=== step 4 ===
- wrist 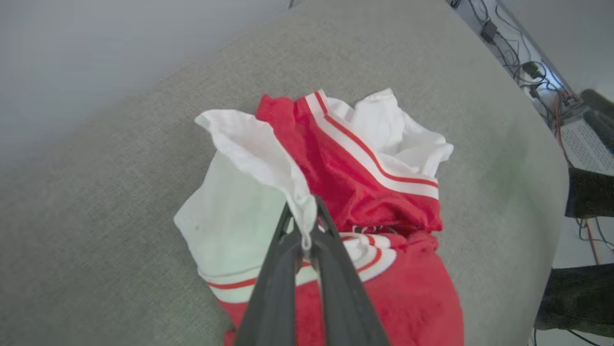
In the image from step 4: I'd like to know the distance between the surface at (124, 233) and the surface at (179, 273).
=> 5.0 cm
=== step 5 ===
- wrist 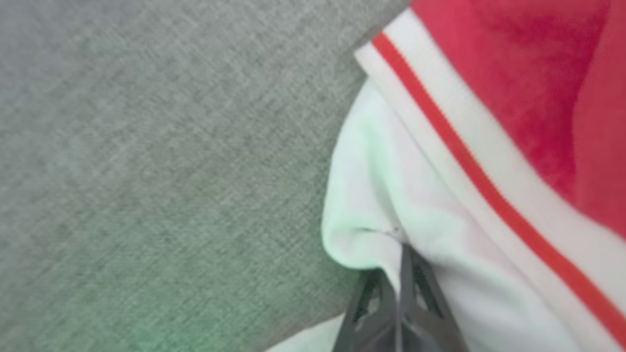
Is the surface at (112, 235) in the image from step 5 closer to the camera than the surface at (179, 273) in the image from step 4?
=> yes
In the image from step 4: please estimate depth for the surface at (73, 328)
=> 14.4 cm
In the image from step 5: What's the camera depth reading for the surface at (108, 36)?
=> 12.3 cm
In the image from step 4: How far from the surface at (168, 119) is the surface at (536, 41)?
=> 151.6 cm
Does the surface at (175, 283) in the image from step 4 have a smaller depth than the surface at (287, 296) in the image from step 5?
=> no
